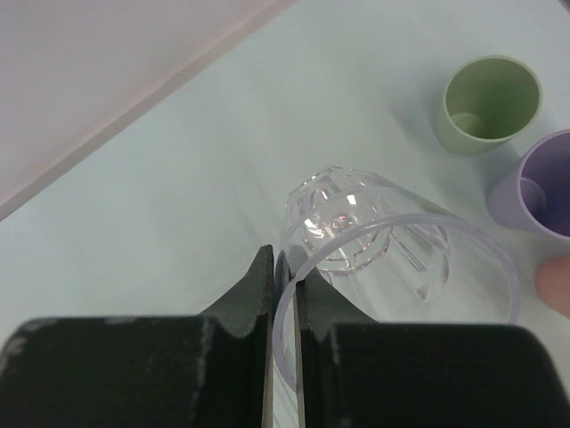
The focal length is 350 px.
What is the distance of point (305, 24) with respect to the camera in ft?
1.477

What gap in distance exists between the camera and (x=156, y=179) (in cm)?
49.3

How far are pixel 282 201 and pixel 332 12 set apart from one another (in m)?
0.250

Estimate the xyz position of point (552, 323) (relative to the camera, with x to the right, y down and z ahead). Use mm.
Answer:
(279, 113, 364)

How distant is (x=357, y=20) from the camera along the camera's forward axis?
43.2 cm

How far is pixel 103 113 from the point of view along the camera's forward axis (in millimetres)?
500

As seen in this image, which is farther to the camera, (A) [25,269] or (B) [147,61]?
(A) [25,269]

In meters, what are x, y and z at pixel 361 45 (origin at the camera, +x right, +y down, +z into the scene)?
(0.089, -0.212, 0.429)

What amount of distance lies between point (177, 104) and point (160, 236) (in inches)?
7.40

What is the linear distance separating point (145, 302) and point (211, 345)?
1.649ft

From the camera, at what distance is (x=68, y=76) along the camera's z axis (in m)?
0.416

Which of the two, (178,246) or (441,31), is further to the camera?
(178,246)

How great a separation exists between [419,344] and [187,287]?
0.469 metres

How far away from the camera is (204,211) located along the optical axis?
470 mm

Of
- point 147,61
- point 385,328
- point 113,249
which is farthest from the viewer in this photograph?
point 113,249

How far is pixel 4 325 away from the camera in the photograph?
549 mm

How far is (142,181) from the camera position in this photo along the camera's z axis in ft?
1.636

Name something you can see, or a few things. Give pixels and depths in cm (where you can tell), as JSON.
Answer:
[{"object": "clear glass", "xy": [393, 259]}, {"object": "green tumbler", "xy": [489, 103], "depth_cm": 35.1}]
